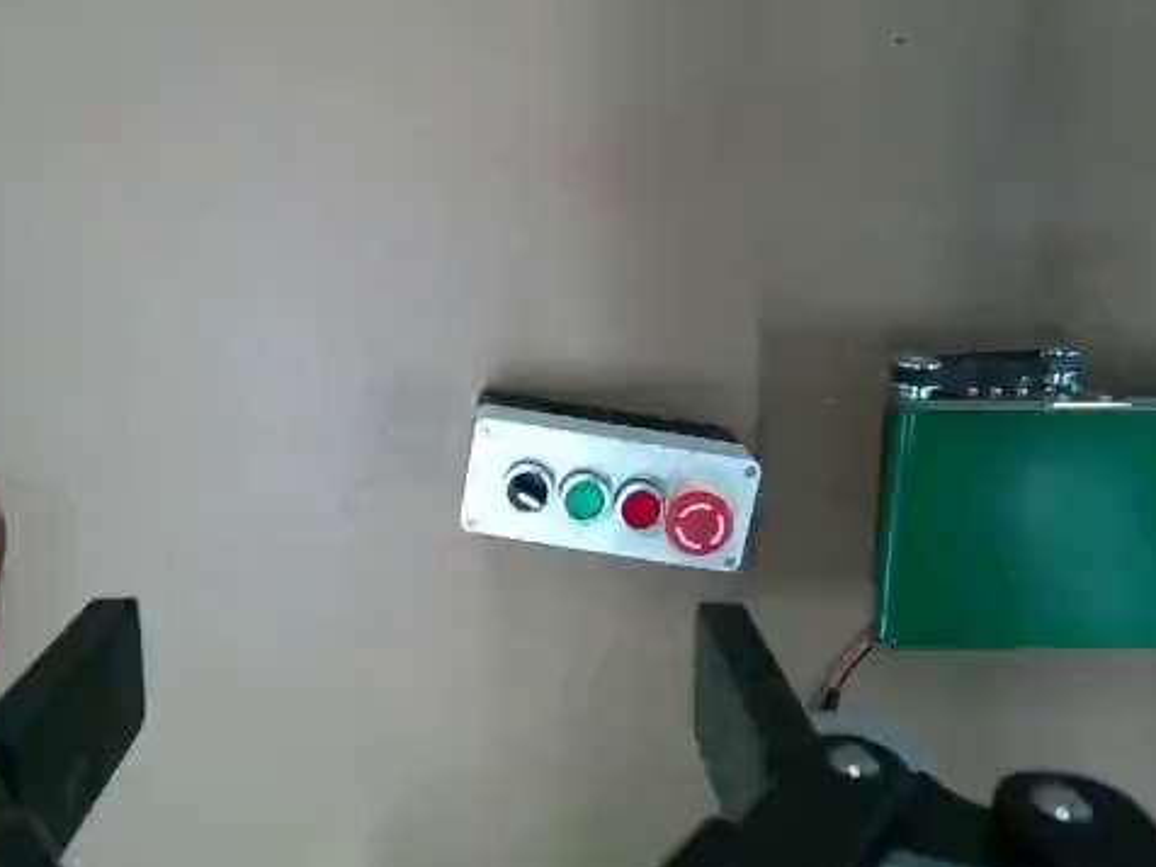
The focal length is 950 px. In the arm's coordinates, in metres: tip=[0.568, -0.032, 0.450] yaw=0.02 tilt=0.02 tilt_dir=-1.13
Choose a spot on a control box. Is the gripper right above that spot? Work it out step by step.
Control box: pixel (610, 494)
Going straight down, the gripper lands at: (468, 289)
Error right in the image ≈ 0.084 m
Error up in the image ≈ -0.113 m
Image right, in the arm's axes = (cos(yaw), sin(yaw)) = (cos(0.02), sin(0.02)) = (1.000, 0.020)
Image up, in the arm's axes = (-sin(yaw), cos(yaw)) = (-0.020, 1.000)
Move = error right × image right + error up × image up = 0.084 × (1.000, 0.020) + (-0.113) × (-0.020, 1.000) = (0.086, -0.111) m
Goal = tip + move = (0.568, -0.032) + (0.086, -0.111) = (0.654, -0.143) m
Distance to move = √(0.086² + (-0.111)²) = 0.140 m
Lined up (within 0.02 m)? 0.140 ≥ 0.02, so no
